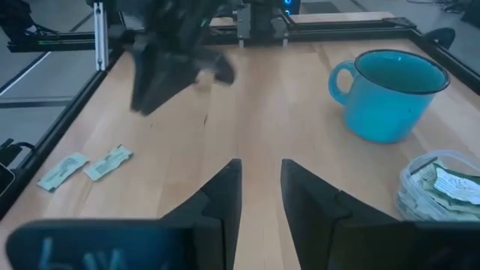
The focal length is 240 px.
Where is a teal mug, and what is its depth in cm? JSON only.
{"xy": [394, 94], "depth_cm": 29.2}
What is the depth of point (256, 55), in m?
0.569
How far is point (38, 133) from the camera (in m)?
0.385
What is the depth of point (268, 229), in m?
0.268
